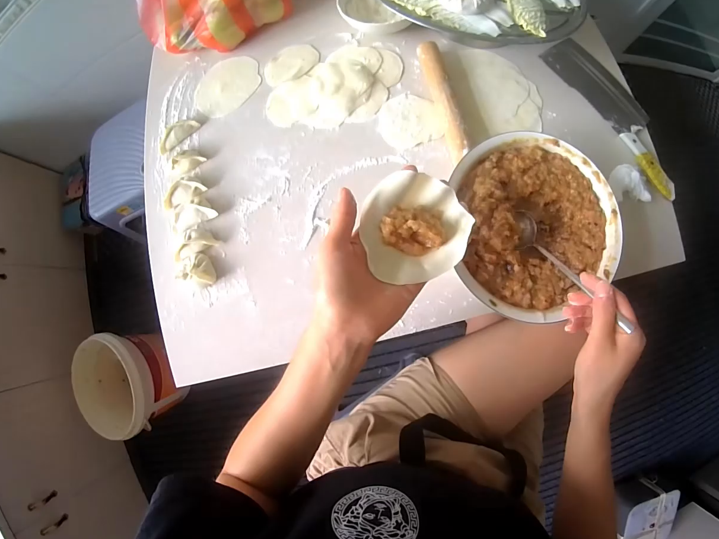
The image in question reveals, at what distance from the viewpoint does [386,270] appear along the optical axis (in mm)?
307

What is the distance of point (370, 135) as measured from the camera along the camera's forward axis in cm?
46.3

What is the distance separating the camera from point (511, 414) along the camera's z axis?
419 mm

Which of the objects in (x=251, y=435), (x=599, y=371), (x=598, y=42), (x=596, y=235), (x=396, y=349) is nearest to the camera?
(x=599, y=371)

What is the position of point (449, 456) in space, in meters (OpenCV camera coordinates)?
(0.101, 0.218, 0.378)

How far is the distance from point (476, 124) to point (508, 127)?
1.74 inches

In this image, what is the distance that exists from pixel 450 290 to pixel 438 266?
0.449 feet

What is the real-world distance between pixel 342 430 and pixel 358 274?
0.849ft

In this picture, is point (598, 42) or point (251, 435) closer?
point (251, 435)

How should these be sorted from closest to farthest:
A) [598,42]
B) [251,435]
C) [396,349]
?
[251,435] → [598,42] → [396,349]

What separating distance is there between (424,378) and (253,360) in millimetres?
228

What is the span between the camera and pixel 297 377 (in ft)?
0.990

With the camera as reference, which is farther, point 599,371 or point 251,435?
point 251,435

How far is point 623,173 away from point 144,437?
1449mm

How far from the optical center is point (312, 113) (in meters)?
0.472

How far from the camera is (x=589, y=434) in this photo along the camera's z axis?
0.263 metres

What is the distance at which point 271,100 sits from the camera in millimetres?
479

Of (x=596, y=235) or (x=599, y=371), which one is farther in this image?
(x=596, y=235)

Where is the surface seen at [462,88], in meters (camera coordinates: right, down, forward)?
(0.134, -0.260, 0.457)

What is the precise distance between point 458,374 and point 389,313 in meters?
0.200

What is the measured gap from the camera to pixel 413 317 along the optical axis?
1.435 feet

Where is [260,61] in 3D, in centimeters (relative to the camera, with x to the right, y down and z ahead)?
(-16.4, -32.4, 49.0)

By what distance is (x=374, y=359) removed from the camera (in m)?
1.067
